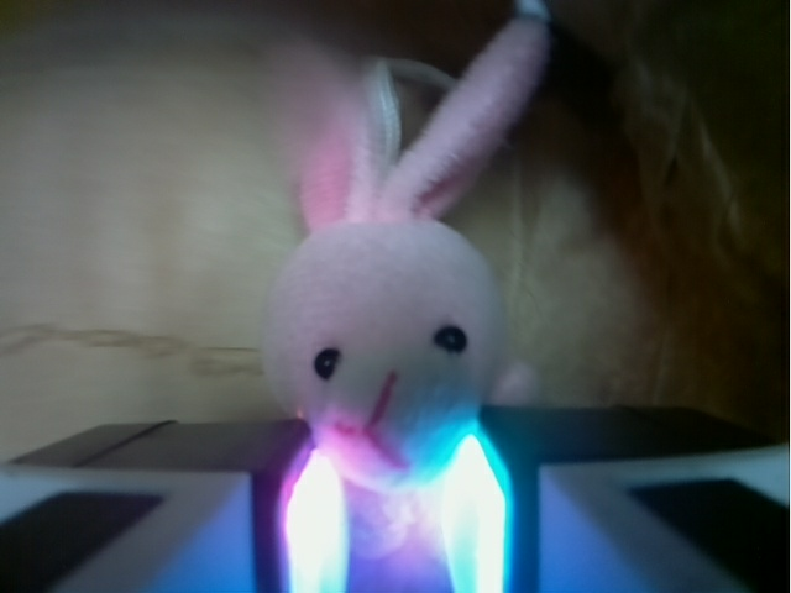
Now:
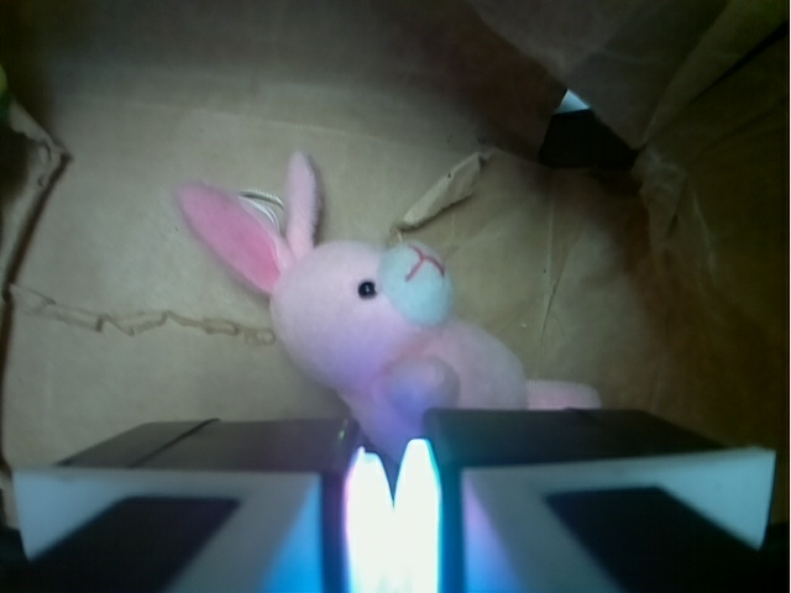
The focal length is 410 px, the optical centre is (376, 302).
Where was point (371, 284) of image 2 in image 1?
moved
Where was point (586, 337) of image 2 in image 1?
[567, 315]
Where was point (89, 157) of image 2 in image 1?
out of view
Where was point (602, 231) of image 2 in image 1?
[581, 178]
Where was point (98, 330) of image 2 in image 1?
out of view
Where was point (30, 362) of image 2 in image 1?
out of view
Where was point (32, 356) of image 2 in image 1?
out of view
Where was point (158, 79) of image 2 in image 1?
[18, 42]
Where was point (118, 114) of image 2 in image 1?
out of view
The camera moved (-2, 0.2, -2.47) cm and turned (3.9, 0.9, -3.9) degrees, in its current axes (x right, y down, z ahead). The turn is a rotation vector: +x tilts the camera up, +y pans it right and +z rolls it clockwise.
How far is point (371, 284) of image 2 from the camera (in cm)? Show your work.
In image 1: it moved, so can't triangulate
Estimated depth ≈ 9.1 cm
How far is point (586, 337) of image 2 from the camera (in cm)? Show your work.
In image 1: (567, 315)
Lens distortion: small
With the camera's turn undone = (567, 315) rotated by (-3.9, -0.9, 3.9) degrees = (558, 356)
Parallax in x = 558 - 586 = -28 px
Pixels from centre = 558 - 376 = 182 px
Depth = (focal length * move right - pixels from centre * move ahead) / parallax = (410 * (-2) - 182 * (-2.47)) / (-28) = (-820 - (-449.54)) / (-28) = -370.46 / (-28) = 13.2 cm
